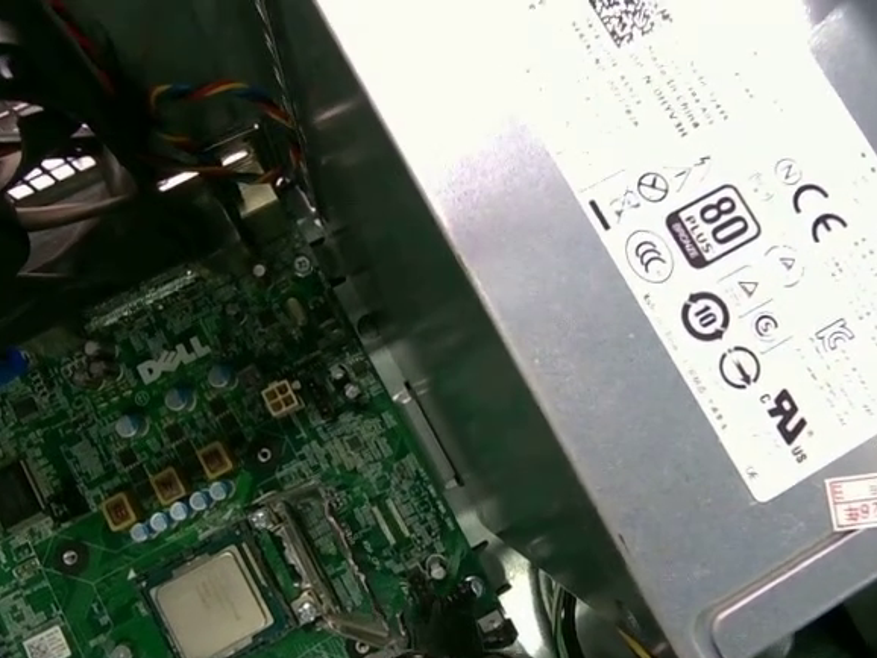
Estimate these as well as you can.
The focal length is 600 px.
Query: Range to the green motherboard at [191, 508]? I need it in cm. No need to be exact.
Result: About 21 centimetres.
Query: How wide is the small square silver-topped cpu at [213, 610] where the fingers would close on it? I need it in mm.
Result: Somewhere near 33 millimetres.
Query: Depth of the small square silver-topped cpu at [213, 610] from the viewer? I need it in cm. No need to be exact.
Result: Close to 20 centimetres.
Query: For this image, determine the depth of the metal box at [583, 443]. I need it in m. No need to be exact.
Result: The depth is 0.08 metres.
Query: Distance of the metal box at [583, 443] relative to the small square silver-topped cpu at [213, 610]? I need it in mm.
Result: Looks like 167 millimetres.
